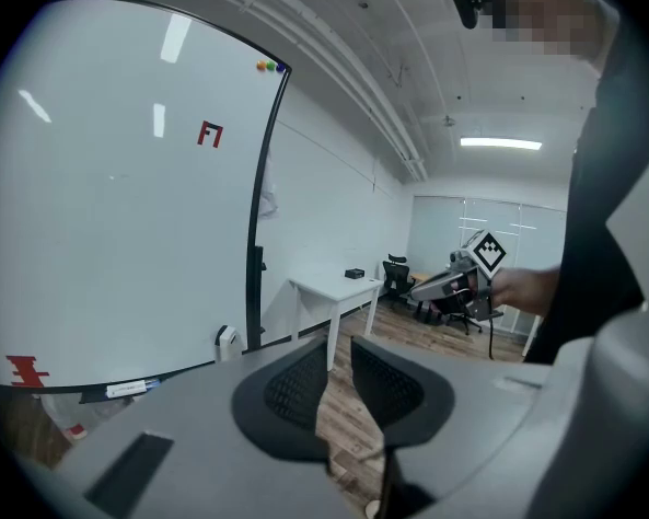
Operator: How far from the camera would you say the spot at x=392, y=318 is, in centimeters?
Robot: 269 centimeters, roughly.
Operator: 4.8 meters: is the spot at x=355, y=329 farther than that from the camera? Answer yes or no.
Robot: No.
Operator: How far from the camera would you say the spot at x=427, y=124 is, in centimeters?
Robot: Maybe 230 centimeters.
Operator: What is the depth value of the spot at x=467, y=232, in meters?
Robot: Somewhere near 2.67 meters.
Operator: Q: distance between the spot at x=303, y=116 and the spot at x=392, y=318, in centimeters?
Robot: 317 centimeters or so.
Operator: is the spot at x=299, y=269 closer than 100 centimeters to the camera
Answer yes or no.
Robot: No.
